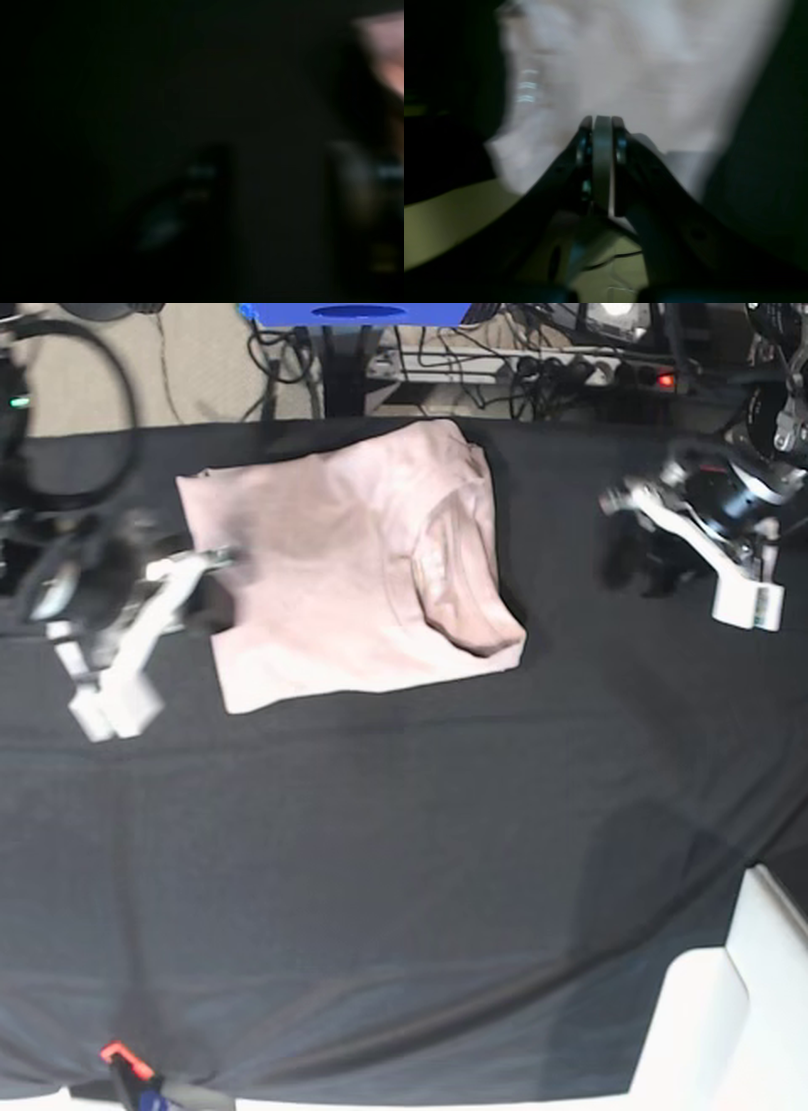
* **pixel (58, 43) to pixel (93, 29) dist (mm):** 15
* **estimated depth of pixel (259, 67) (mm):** 169
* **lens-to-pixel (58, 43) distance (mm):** 173
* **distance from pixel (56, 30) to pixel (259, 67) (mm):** 85
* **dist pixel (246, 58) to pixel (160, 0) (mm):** 46
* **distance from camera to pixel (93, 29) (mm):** 175
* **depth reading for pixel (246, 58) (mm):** 175
